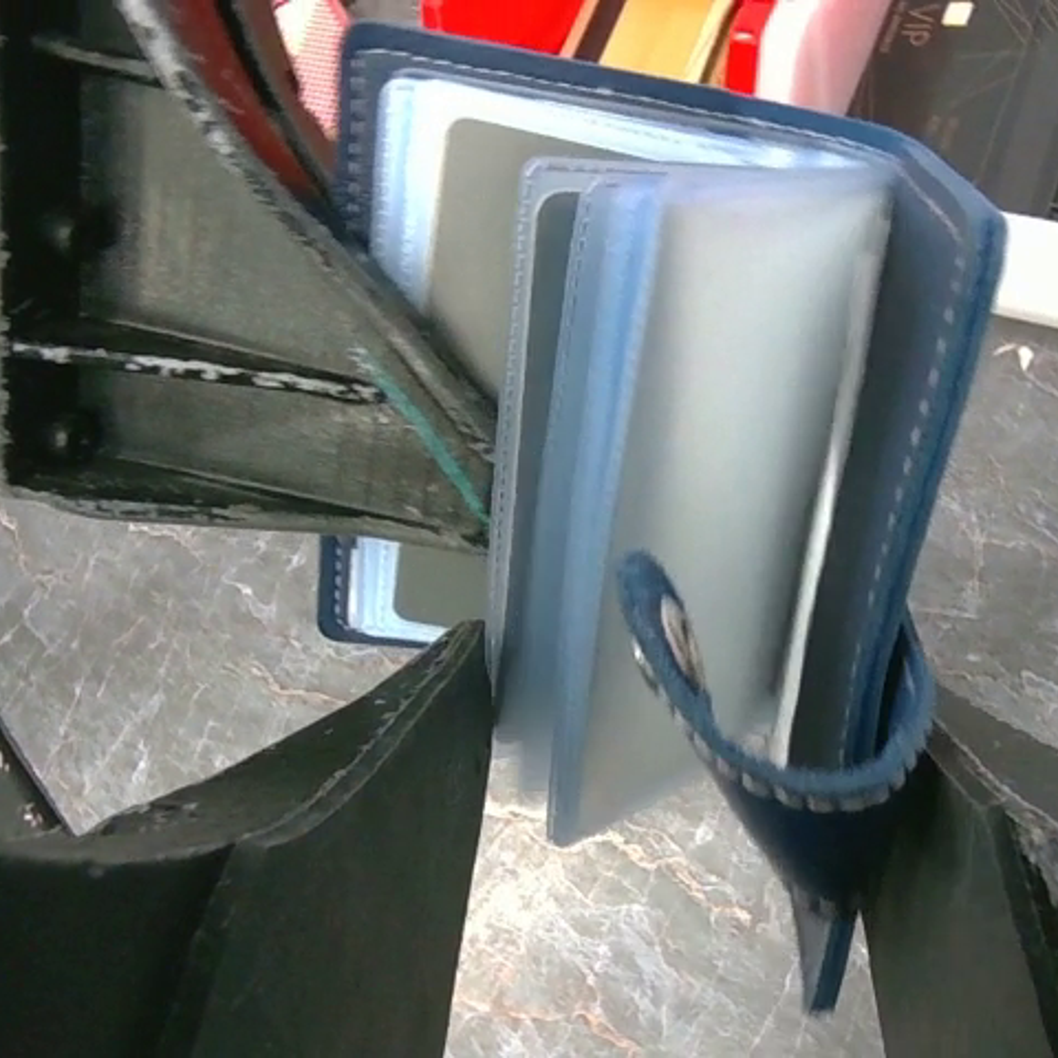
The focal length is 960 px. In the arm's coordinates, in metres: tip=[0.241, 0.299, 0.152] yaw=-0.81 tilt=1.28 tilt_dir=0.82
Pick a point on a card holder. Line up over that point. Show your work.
Card holder: at (743, 497)
Where the gripper would land: (661, 639)
Gap right in the picture ~ 0.018 m
Gap up in the picture ~ 0.008 m
Picture right, in the arm's axes = (cos(yaw), sin(yaw)) = (cos(-0.81), sin(-0.81)) = (0.689, -0.724)
Picture up, in the arm's axes = (-sin(yaw), cos(yaw)) = (0.724, 0.689)
Move = gap right * picture right + gap up * picture up = 0.018 * (0.689, -0.724) + 0.008 * (0.724, 0.689) = (0.018, -0.008) m
Target = tip + move = (0.241, 0.299) + (0.018, -0.008) = (0.259, 0.291) m
Length of the move = sqrt(0.018**2 + (-0.008)**2) = 0.01970 m
Lined up before the move (within 0.02 m)? 0.01970 < 0.02, so yes
